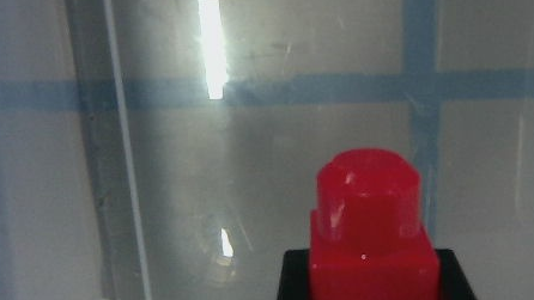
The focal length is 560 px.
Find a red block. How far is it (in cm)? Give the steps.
Location: (374, 267)
Edge pixels: (310, 259), (437, 259)
Apparent size = 437 - 310 = 127 px
Real size ~ 3.0 cm
Depth = focal length * real size / apparent size = 560 * 3.0 / 127 = 13.2 cm
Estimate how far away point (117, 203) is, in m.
0.181
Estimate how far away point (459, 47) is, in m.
0.173
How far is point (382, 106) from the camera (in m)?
0.177
